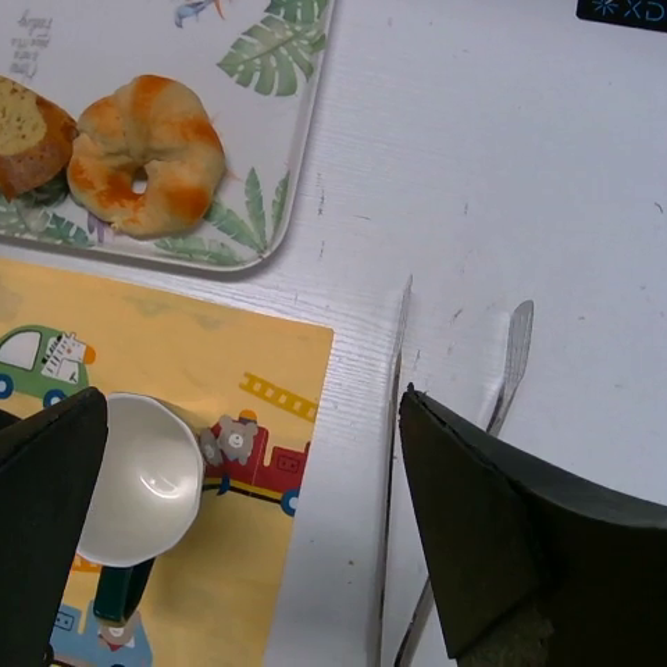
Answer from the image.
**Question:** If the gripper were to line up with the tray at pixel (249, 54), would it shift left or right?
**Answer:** left

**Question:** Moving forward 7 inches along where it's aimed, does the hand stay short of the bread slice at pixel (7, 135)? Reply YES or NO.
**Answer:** YES

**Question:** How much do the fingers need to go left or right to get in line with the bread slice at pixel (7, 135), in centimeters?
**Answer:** 18.2 centimeters to the left or so.

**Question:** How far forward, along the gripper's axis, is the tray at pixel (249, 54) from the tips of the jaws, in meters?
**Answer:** The tray at pixel (249, 54) is 0.358 meters ahead.

